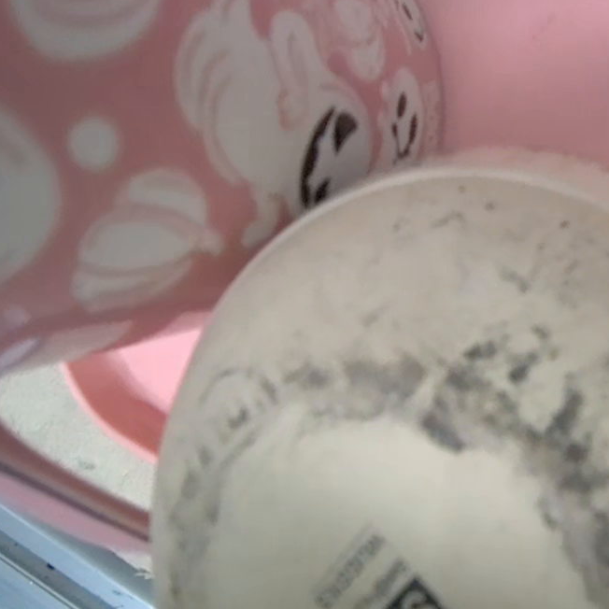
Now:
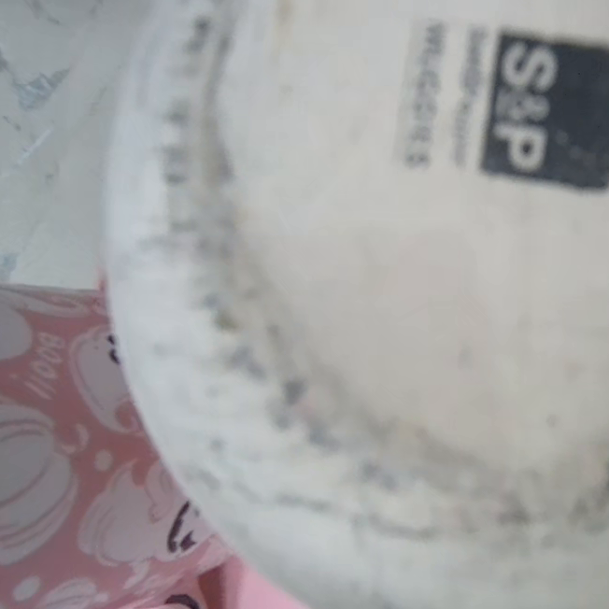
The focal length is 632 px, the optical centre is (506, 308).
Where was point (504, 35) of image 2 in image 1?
moved
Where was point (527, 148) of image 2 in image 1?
moved
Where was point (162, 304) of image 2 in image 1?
moved
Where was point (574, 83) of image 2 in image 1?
moved
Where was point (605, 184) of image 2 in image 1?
moved
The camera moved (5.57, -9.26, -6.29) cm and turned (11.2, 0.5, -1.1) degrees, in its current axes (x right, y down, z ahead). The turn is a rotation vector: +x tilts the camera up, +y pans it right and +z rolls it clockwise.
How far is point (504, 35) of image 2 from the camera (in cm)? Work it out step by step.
Match in image 1: it moved, so can't triangulate
Depth ≈ 5.3 cm
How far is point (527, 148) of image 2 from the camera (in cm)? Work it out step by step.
Match in image 1: it moved, so can't triangulate
Depth ≈ 5.2 cm
